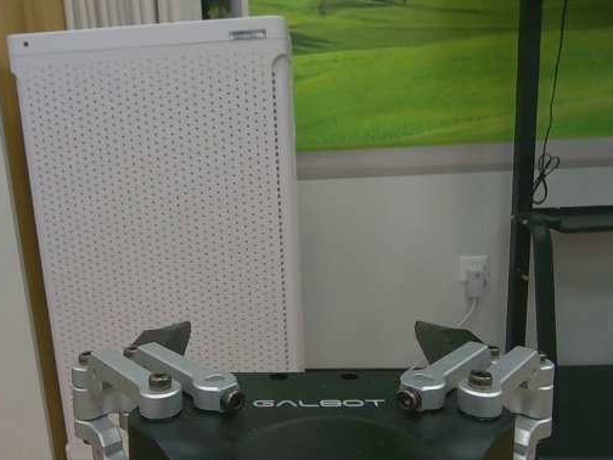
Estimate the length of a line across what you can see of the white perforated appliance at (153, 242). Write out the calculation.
True span ≈ 54.9 cm
Endpoints: (42, 259), (296, 222)
Span in the image = √((296 − 42)² + (259 − 222)²) = 257 px
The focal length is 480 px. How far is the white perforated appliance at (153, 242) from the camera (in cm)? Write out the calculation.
Depth = focal length × true span ÷ span in the image = 480 × 54.9 ÷ 257 = 102.5 cm
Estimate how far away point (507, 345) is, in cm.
138.0
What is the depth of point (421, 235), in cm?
146.9
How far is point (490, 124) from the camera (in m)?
1.39
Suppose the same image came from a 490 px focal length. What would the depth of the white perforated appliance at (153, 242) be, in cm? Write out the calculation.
Depth = focal length × true span ÷ span in the image = 490 × 54.9 ÷ 257 = 104.7 cm
